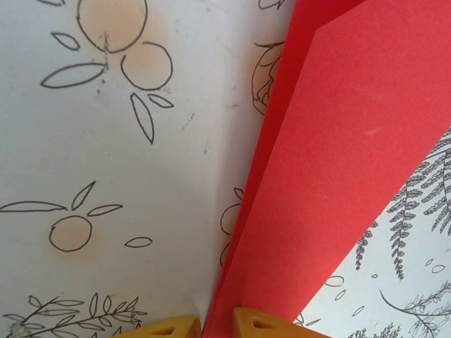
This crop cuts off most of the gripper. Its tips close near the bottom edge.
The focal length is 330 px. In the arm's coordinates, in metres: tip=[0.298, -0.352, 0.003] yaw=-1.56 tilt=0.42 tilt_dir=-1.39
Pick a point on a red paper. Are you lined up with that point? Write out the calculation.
Red paper: pixel (388, 77)
Spot straight below the gripper: (211, 325)
Error right in the image ≈ 0.033 m
Error up in the image ≈ 0.065 m
Image right, in the arm's axes = (cos(yaw), sin(yaw)) = (cos(-1.56), sin(-1.56)) = (0.011, -1.000)
Image up, in the arm's axes = (-sin(yaw), cos(yaw)) = (1.000, 0.011)
Move = error right * image right + error up * image up = 0.033 * (0.011, -1.000) + 0.065 * (1.000, 0.011) = (0.065, -0.032) m
Goal = tip + move = (0.298, -0.352) + (0.065, -0.032) = (0.363, -0.384) m
Distance to move = sqrt(0.065^2 + (-0.032)^2) = 0.072 m
Lined up (within 0.02 m)? 0.072 >= 0.02, so no
